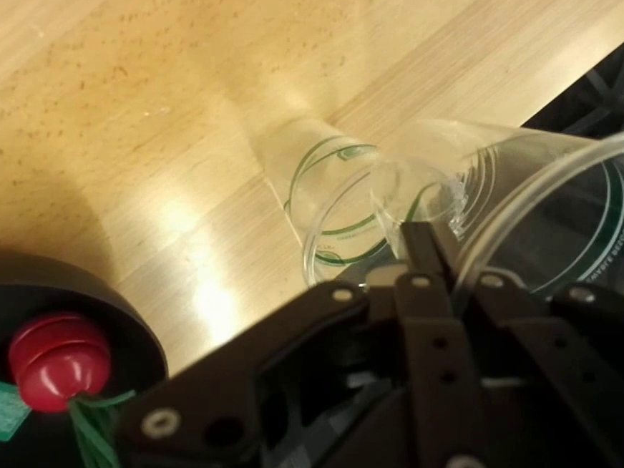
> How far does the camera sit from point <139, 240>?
roughly 33.0 centimetres
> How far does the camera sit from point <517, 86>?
roughly 40.6 centimetres
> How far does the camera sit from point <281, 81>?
roughly 32.0 centimetres
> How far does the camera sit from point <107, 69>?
roughly 27.7 centimetres
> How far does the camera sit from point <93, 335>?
roughly 30.9 centimetres
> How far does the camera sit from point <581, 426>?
roughly 7.4 centimetres
